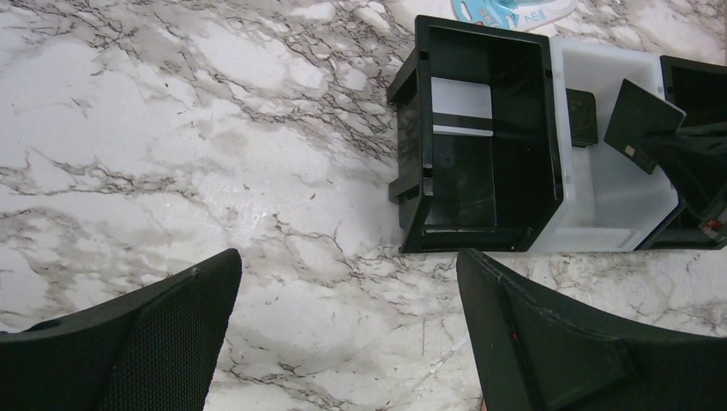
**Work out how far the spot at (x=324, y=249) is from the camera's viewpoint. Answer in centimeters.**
About 31.6 centimeters

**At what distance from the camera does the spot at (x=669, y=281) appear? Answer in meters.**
About 0.408 meters

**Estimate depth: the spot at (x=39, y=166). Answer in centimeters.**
About 27.1 centimeters

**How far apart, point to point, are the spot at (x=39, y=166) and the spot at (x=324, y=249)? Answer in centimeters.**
About 22.0 centimeters

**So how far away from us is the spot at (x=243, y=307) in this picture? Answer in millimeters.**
About 294 millimeters

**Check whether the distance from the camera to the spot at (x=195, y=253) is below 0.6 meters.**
Yes

